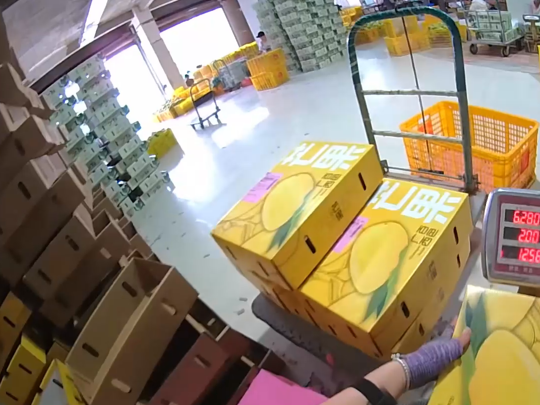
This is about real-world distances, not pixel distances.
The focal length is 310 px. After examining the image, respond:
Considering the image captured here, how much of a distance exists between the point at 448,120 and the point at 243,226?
1.310 m

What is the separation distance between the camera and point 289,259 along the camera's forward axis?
661 millimetres

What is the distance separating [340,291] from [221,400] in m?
0.478

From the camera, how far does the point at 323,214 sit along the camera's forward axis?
2.329 feet

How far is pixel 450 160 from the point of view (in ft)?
3.826

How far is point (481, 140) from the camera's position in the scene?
128.3cm

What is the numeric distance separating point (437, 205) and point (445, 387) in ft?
1.539

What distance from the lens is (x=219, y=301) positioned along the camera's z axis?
4.546 ft

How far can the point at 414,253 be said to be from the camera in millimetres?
593

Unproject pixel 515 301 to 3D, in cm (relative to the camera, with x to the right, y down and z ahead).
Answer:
(36.0, 13.9, 32.6)

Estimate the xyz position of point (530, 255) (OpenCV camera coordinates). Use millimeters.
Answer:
(416, 72, 355)

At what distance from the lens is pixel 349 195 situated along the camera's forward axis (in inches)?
29.62

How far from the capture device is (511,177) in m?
0.926

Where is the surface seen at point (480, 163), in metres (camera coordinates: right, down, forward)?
(0.846, -0.194, 1.036)

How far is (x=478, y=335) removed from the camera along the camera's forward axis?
13.03 inches

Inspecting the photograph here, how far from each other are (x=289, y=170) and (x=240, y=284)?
786mm

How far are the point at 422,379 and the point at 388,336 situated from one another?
237 mm
